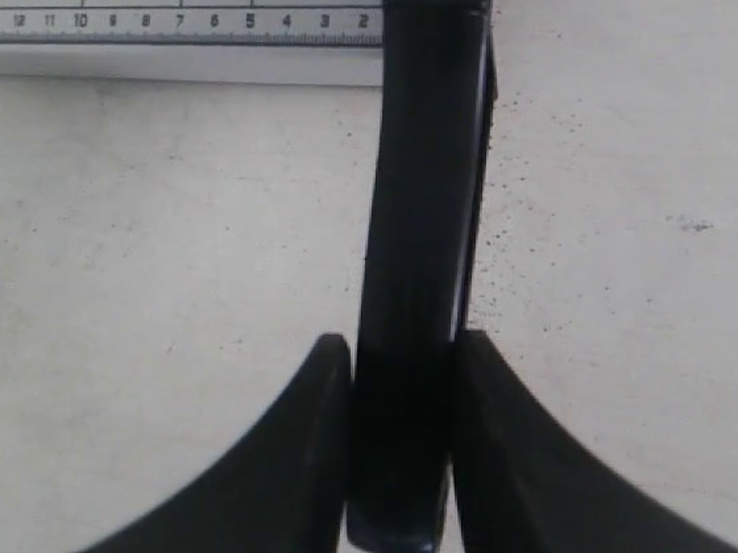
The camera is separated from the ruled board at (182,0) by 16.9 cm.
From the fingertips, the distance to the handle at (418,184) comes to 3.9 cm.
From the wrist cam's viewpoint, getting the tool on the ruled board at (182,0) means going up.
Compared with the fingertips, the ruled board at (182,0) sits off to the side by 5.5 cm left.
